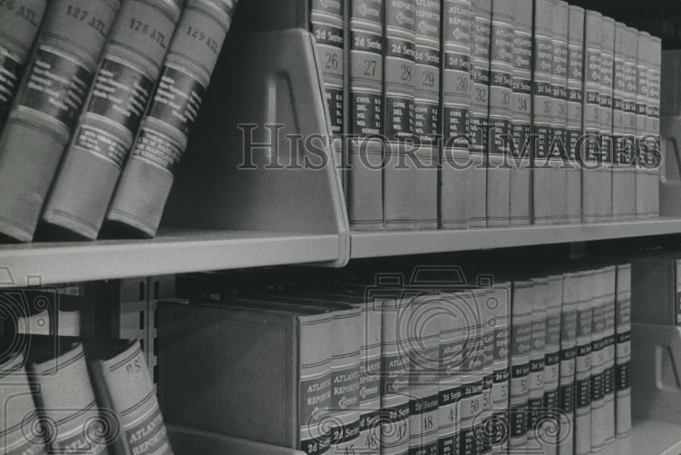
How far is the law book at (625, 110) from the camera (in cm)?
137.5
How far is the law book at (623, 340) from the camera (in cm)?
149.0
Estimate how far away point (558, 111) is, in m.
1.193
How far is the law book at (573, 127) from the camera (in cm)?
123.4
